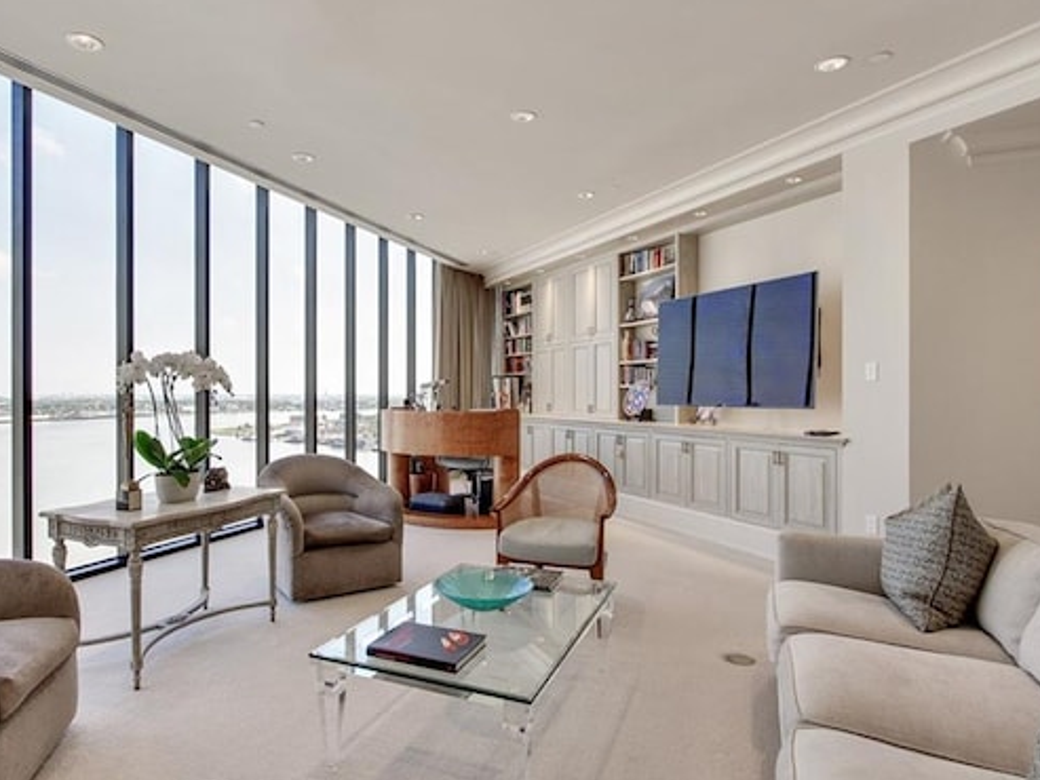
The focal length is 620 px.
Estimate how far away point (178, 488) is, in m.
2.930
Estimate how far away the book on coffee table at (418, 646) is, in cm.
199.9
